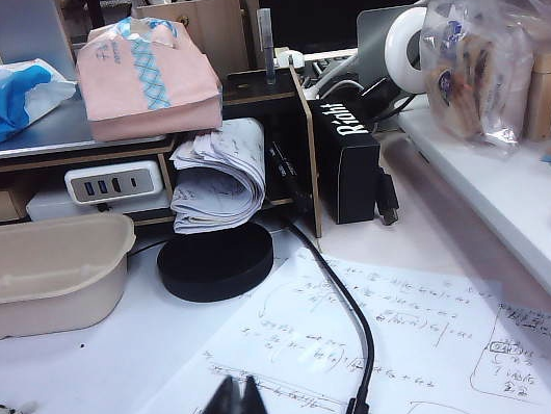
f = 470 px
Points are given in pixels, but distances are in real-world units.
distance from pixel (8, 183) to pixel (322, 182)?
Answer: 29.5 cm.
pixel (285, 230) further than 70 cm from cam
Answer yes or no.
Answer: No.
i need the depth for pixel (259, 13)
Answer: 50.4 cm.
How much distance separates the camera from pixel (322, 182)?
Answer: 49.4 cm.
